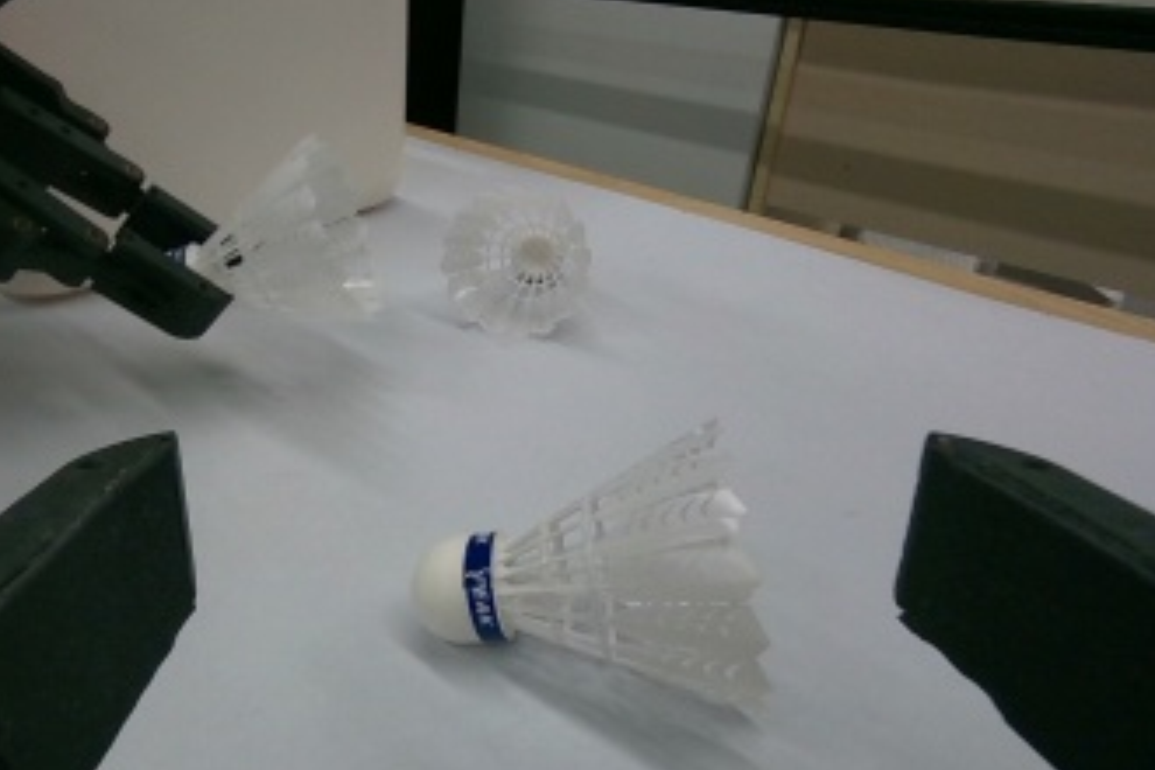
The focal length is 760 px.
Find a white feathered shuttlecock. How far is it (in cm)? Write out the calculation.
Position in the image: (281, 257)
Edge pixels: (248, 197), (359, 314)
Size in the image = √((359 - 248)² + (314 - 197)²) = 161 px
Actual size ≈ 5.5 cm
Depth = focal length × actual size / size in the image = 760 × 5.5 / 161 = 26.0 cm
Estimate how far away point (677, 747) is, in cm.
16.5
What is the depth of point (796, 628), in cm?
19.5
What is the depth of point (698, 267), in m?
0.404
